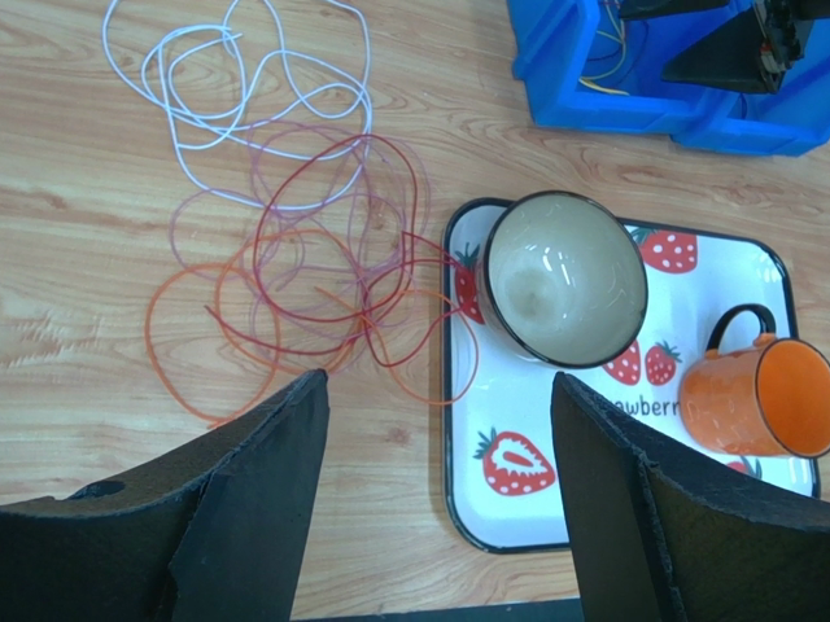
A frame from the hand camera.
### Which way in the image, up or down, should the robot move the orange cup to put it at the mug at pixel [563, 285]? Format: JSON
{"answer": "up"}

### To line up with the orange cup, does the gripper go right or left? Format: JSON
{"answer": "right"}

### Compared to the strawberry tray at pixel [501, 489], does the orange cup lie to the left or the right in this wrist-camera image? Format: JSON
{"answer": "right"}

